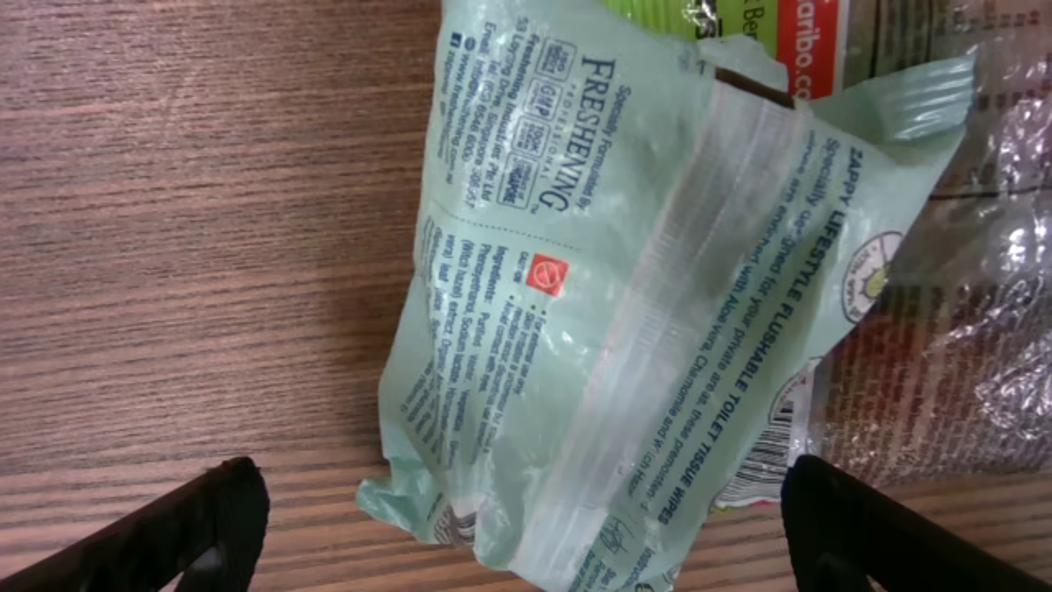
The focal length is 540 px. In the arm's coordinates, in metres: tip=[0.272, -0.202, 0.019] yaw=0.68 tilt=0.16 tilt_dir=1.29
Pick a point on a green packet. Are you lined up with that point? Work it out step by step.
Green packet: at (663, 206)
Where the gripper would land: (521, 486)
Offset right in the image: about 0.017 m
Offset up in the image: about 0.052 m
Image right, in the arm's axes = (cos(yaw), sin(yaw)) = (cos(0.68), sin(0.68)) = (0.778, 0.629)
Image up, in the arm's axes = (-sin(yaw), cos(yaw)) = (-0.629, 0.778)
Move = offset right * image right + offset up * image up = 0.017 * (0.778, 0.629) + 0.052 * (-0.629, 0.778) = (-0.019, 0.051) m
Goal = tip + move = (0.272, -0.202) + (-0.019, 0.051) = (0.253, -0.151) m
Length of the move = sqrt((-0.019)^2 + 0.051^2) = 0.054 m
Lined up (within 0.02 m)? 0.054 >= 0.02, so no
